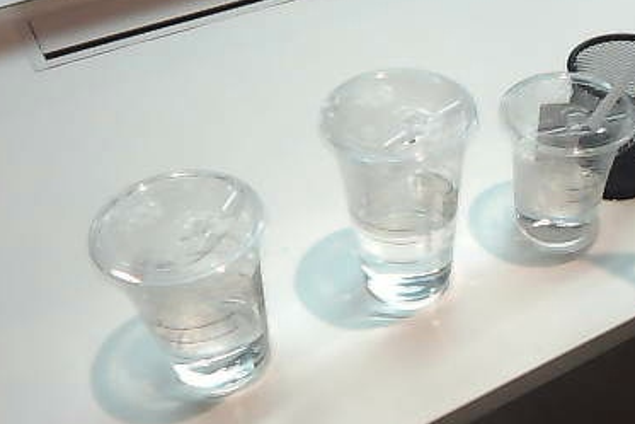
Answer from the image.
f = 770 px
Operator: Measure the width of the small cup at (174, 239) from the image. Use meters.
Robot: 0.084 metres.
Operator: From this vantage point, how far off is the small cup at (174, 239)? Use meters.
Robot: 0.431 metres.
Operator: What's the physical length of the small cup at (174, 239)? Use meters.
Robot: 0.135 metres.
